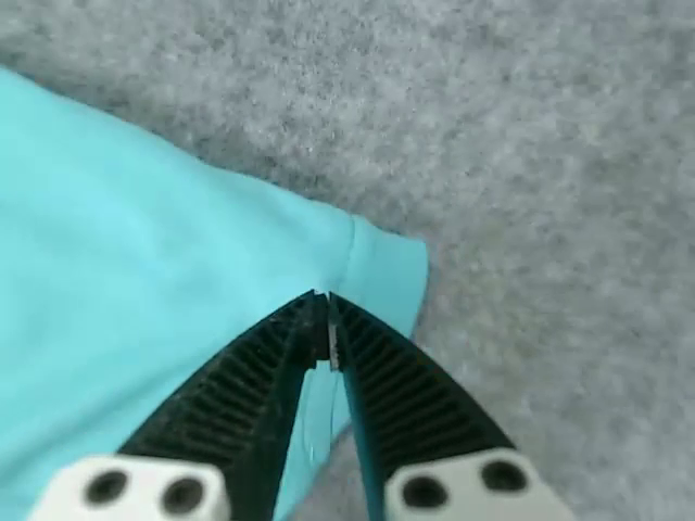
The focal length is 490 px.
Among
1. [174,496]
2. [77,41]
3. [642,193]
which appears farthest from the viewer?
[642,193]

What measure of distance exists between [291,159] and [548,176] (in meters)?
0.081

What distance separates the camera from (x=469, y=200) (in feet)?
0.510

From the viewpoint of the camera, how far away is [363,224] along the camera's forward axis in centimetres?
15.0

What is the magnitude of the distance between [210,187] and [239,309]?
0.038m

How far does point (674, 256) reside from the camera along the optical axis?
17.1 centimetres

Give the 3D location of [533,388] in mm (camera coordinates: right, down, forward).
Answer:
(69, 48, 177)

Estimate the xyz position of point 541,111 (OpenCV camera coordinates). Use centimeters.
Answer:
(6.1, -4.3, 15.1)

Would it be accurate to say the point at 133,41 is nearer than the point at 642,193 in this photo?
Yes

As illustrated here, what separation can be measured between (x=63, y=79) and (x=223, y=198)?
52 millimetres

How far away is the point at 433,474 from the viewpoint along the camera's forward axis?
0.075 metres

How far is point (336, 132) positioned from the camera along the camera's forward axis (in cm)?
14.5

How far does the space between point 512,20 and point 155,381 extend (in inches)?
5.94

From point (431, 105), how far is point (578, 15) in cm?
5.0

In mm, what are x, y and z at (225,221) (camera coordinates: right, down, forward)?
(-34, -9, 142)

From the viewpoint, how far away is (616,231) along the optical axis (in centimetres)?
16.5

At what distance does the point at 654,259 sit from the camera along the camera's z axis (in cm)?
17.0

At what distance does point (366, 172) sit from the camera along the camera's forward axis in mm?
149

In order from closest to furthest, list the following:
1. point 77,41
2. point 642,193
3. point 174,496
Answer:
point 174,496 < point 77,41 < point 642,193

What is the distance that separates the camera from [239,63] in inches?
5.38

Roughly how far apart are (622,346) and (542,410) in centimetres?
3.7

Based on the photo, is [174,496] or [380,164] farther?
[380,164]
